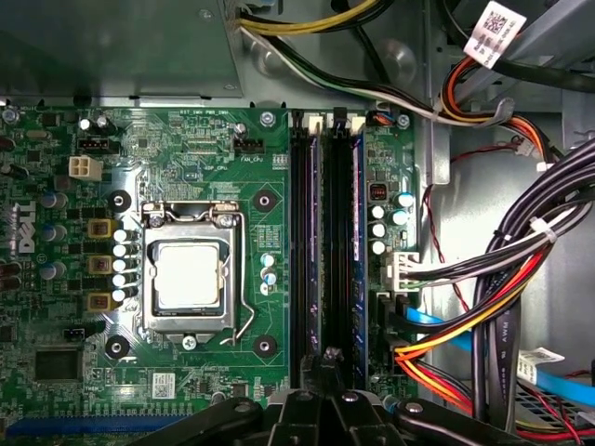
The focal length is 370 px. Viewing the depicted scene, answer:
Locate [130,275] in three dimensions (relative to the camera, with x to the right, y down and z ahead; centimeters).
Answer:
(-8.3, 2.4, 18.4)

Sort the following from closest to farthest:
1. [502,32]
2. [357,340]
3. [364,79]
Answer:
[502,32] → [357,340] → [364,79]

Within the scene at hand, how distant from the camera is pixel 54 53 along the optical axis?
155 mm

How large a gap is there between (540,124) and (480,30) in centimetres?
11.5

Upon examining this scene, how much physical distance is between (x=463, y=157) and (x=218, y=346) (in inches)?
6.76

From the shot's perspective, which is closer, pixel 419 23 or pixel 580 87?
pixel 580 87

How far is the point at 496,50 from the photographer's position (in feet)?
0.43

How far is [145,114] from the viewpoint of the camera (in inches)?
7.56

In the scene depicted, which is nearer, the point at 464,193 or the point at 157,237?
the point at 157,237

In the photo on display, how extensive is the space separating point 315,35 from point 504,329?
0.18m

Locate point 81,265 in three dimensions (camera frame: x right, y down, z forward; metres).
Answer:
(-0.110, 0.019, 0.187)

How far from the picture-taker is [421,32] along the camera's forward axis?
21.0cm

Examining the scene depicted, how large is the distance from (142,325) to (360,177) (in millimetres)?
131

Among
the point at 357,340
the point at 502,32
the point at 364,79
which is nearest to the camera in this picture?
the point at 502,32

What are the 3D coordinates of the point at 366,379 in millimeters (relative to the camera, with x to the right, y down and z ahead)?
(32, 69, 168)

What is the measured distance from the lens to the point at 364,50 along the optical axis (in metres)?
0.21

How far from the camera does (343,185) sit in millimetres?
184

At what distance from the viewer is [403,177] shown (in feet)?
0.64

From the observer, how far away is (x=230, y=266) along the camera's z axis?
186mm

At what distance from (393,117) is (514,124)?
0.06m

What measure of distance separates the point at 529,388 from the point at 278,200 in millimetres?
141

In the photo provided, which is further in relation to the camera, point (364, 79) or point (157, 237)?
point (364, 79)

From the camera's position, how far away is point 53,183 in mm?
188
